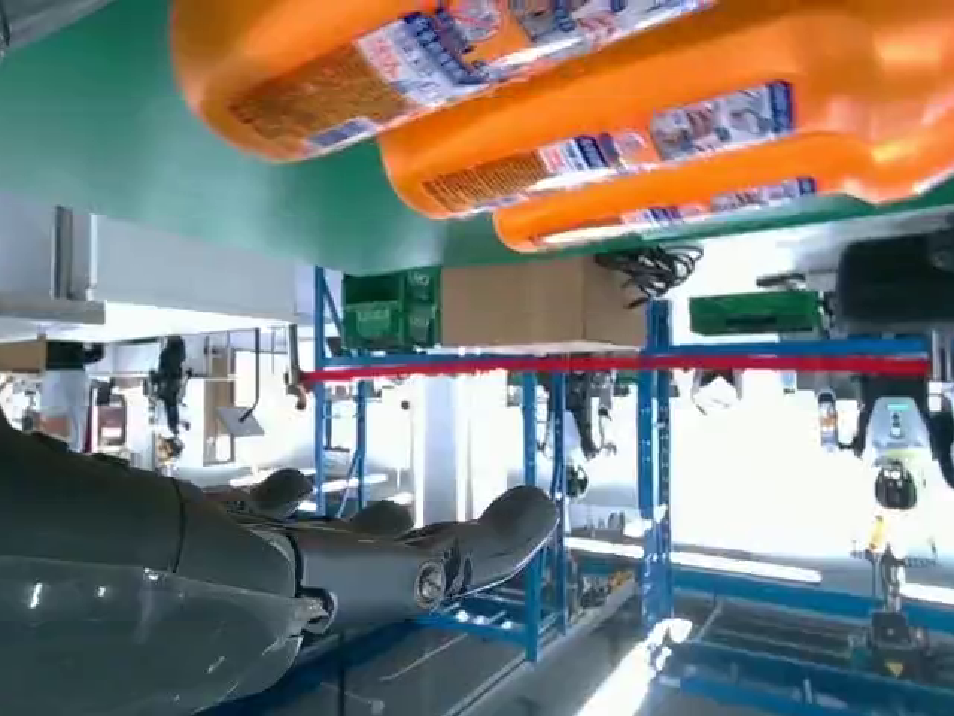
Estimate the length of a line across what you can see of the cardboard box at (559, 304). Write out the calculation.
Real span ~ 23.3 cm
Edge pixels: (441, 304), (625, 304)
Span in the image = 625 - 441 = 184 px
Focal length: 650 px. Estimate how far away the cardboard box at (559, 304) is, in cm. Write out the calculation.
Distance = focal length * real span / span in the image = 650 * 23.3 / 184 = 82.3 cm
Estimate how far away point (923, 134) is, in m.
0.295
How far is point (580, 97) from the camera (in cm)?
25.9
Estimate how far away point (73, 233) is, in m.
1.228
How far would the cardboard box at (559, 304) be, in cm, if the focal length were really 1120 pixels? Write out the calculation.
Distance = focal length * real span / span in the image = 1120 * 23.3 / 184 = 141.8 cm
